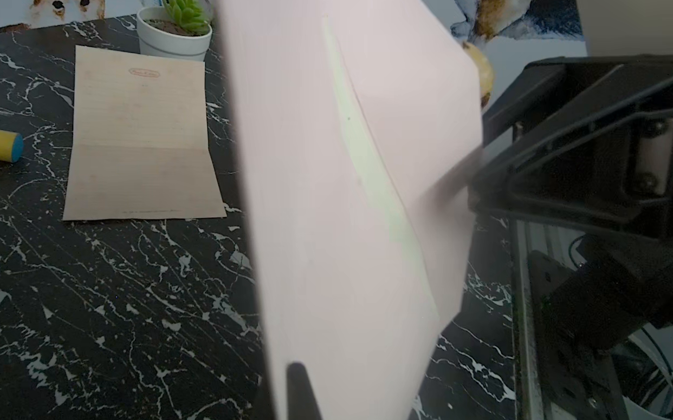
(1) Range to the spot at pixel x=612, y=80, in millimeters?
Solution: About 157 millimeters.
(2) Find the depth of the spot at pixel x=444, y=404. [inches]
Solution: I'd say 12.2 inches.
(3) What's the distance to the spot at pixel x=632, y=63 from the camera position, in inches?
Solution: Maybe 6.2 inches.
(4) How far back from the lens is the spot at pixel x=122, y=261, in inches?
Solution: The depth is 10.7 inches.
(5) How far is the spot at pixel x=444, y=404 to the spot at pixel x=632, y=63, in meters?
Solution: Looks like 0.251 meters.
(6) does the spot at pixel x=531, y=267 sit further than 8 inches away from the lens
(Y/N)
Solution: Y
